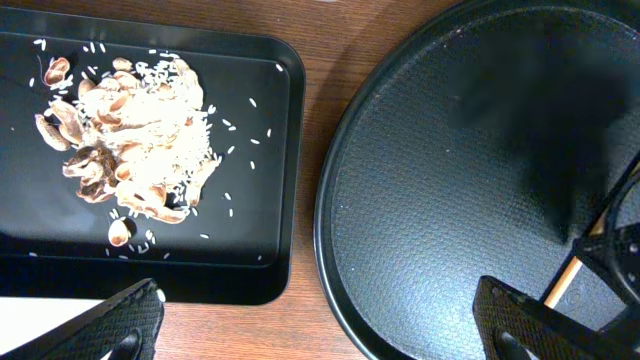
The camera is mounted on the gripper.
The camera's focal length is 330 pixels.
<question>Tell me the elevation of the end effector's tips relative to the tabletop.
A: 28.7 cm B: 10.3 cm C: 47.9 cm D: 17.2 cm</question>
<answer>D</answer>
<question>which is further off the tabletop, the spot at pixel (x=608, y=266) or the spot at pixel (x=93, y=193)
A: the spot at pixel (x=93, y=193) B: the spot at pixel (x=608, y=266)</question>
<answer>B</answer>
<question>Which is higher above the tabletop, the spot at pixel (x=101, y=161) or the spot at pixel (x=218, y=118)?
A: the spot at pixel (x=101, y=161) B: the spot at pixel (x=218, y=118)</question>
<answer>A</answer>
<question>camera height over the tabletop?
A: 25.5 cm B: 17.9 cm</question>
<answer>A</answer>
